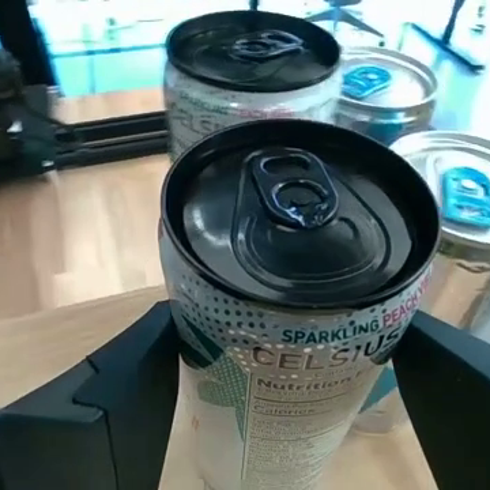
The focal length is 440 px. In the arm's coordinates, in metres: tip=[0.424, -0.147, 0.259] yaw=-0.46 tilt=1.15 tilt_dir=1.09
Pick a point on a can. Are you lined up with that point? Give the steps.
Can: pixel (253, 60)
Where the gripper would land if it went straight down: (297, 319)
Error right in the picture ≈ -0.013 m
Error up in the picture ≈ 0.067 m
Picture right, in the arm's axes = (cos(yaw), sin(yaw)) = (cos(-0.46), sin(-0.46)) = (0.896, -0.444)
Picture up, in the arm's axes = (-sin(yaw), cos(yaw)) = (0.444, 0.896)
Move = error right · picture right + error up · picture up = -0.013 · (0.896, -0.444) + 0.067 · (0.444, 0.896) = (0.018, 0.066) m
Target = tip + move = (0.424, -0.147) + (0.018, 0.066) = (0.442, -0.081) m
Length of the move = √(0.018² + 0.066²) = 0.068 m
Lined up (within 0.02 m)? 0.068 ≥ 0.02, so no
